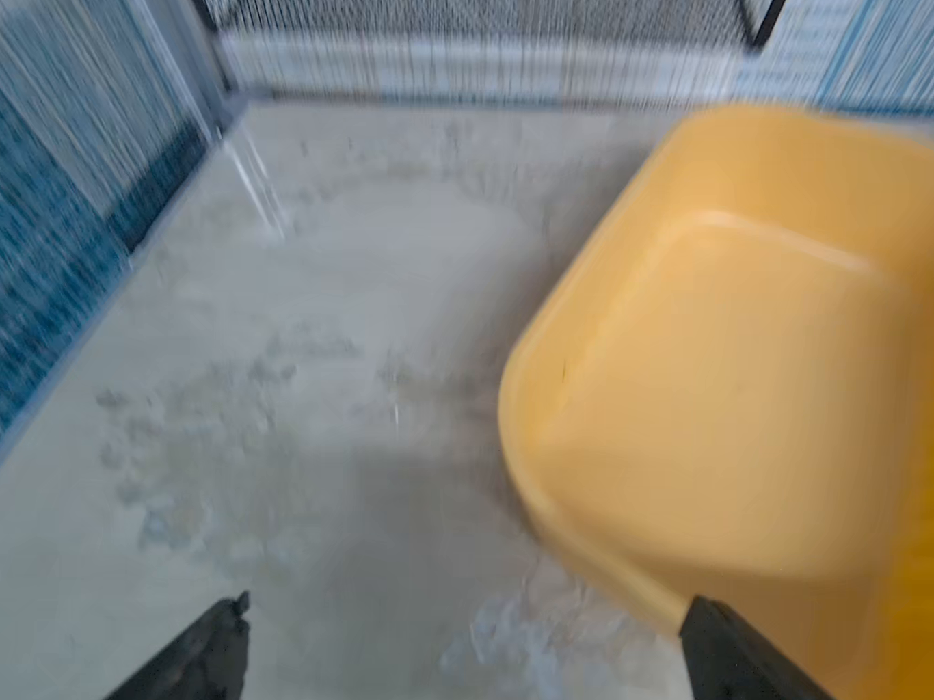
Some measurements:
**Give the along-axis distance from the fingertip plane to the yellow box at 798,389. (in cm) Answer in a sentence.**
The along-axis distance from the fingertips to the yellow box at 798,389 works out to 12.5 centimeters.

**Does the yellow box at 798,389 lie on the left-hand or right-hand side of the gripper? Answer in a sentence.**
From the hand's current position, the yellow box at 798,389 is to the right.

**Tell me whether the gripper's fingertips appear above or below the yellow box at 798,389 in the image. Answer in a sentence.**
The gripper's fingertips appear below the yellow box at 798,389 in the image.

